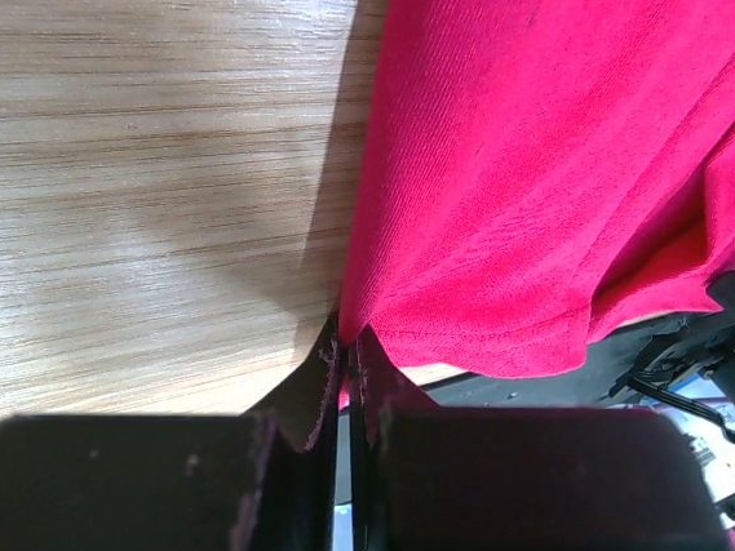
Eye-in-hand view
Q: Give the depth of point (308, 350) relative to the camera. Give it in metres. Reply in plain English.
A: Looking through the camera, point (308, 350) is about 0.152 metres away.
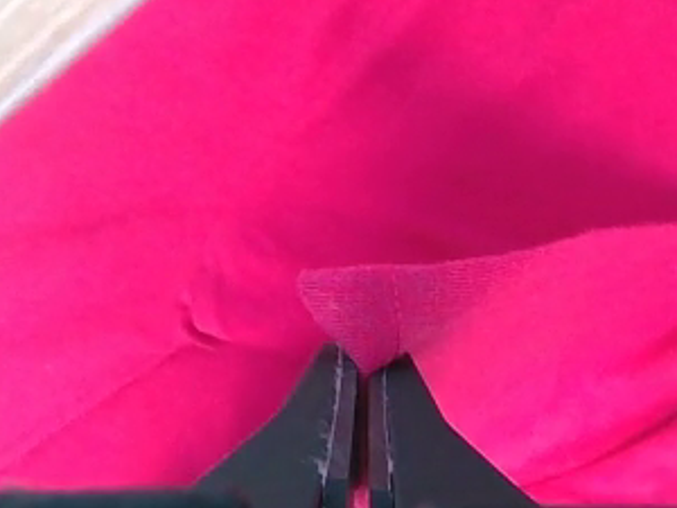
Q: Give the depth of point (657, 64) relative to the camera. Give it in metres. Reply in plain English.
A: Looking through the camera, point (657, 64) is about 0.238 metres away.
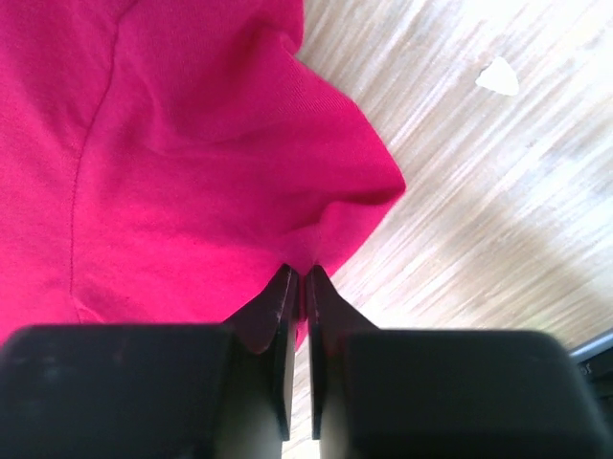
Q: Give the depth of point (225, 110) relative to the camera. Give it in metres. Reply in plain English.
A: Looking through the camera, point (225, 110) is about 0.119 metres away.
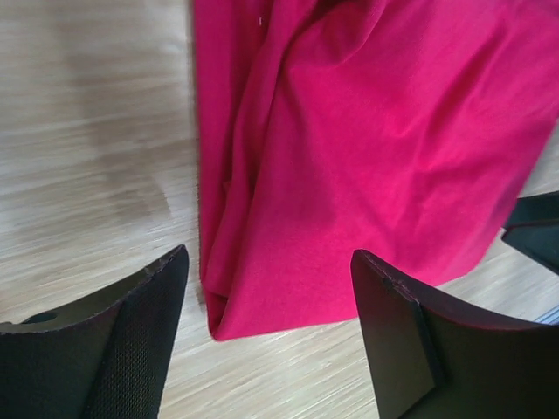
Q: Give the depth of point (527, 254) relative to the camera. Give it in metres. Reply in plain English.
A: Looking through the camera, point (527, 254) is about 0.225 metres away.
